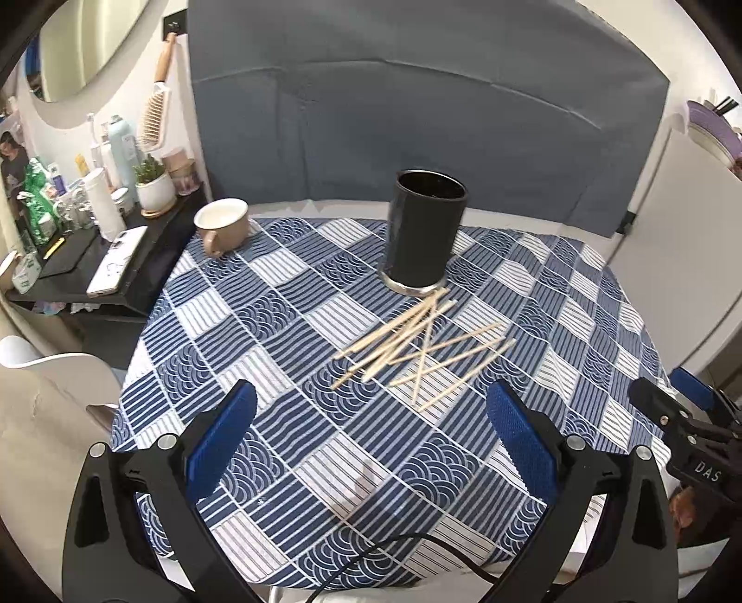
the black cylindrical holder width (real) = 9.4 centimetres
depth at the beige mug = 43.3 centimetres
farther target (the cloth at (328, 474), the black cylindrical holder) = the black cylindrical holder
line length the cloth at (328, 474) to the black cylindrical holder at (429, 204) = 32.6 centimetres
